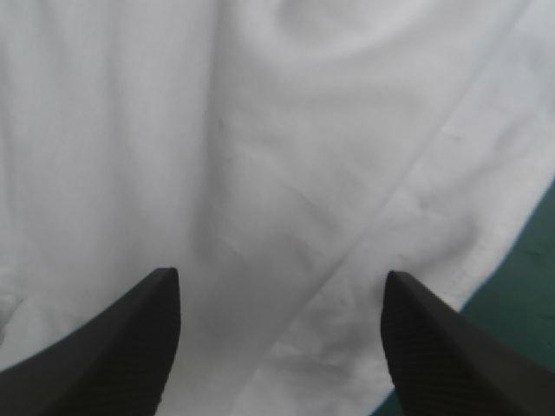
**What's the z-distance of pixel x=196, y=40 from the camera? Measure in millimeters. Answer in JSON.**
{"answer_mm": 136}

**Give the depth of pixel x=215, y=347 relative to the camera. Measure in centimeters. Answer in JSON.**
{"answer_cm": 16.3}

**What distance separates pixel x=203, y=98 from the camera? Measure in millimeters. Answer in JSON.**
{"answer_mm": 139}

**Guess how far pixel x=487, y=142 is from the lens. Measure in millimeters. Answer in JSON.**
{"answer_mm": 129}

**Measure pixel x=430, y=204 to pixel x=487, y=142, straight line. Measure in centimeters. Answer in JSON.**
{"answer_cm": 2.5}

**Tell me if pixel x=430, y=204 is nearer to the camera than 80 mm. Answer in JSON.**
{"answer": false}

